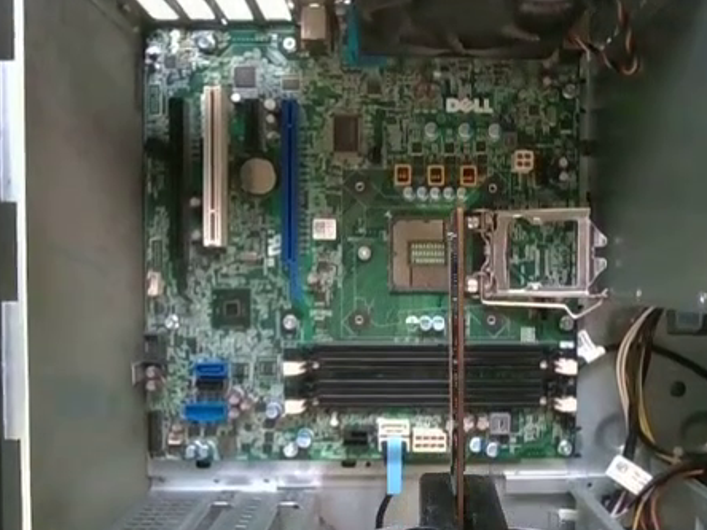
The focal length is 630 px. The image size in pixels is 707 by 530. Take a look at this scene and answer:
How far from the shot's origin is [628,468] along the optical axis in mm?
323

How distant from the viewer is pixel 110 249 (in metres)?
0.333

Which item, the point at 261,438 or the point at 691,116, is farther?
the point at 261,438

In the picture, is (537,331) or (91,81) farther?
(537,331)

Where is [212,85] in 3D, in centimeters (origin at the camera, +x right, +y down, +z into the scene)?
(-7.8, -10.0, 36.6)

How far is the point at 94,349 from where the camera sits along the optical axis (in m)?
0.313

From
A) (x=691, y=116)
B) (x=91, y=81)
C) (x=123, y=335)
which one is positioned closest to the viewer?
(x=691, y=116)

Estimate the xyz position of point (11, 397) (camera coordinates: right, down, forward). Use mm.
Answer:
(-112, 44, 214)

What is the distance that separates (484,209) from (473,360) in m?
0.085

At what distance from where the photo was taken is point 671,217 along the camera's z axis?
0.819 ft

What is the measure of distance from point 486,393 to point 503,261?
7.5 centimetres

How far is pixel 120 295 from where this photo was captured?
0.341 m

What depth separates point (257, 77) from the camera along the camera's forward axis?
364mm

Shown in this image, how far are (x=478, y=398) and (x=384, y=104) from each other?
0.572ft

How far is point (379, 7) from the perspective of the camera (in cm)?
25.6

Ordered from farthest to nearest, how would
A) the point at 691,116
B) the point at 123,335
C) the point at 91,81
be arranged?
1. the point at 123,335
2. the point at 91,81
3. the point at 691,116

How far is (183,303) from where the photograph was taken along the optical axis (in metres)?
0.365

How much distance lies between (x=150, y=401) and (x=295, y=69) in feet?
0.672

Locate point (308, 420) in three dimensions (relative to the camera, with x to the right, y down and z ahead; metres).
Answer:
(-0.026, 0.089, 0.359)

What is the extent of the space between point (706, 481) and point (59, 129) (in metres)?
0.348

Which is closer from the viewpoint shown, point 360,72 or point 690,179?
point 690,179

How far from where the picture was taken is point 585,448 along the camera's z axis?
1.178 feet

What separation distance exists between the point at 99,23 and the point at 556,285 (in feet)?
0.878
